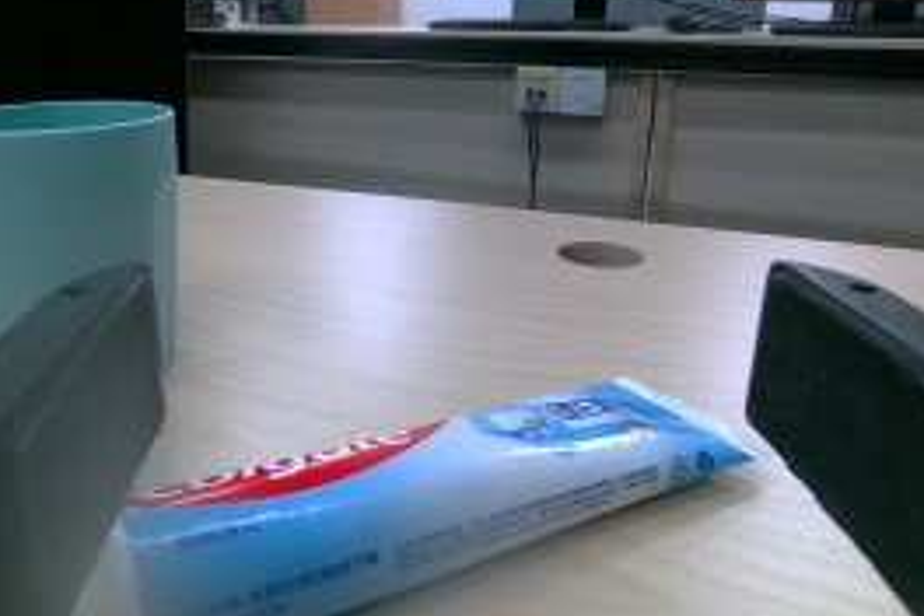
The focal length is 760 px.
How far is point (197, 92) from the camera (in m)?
1.73
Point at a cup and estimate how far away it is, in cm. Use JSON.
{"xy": [50, 173], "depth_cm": 23.8}
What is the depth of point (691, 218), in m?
1.43
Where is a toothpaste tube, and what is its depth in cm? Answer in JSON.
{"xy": [250, 551], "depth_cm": 15.8}
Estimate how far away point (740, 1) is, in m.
1.65
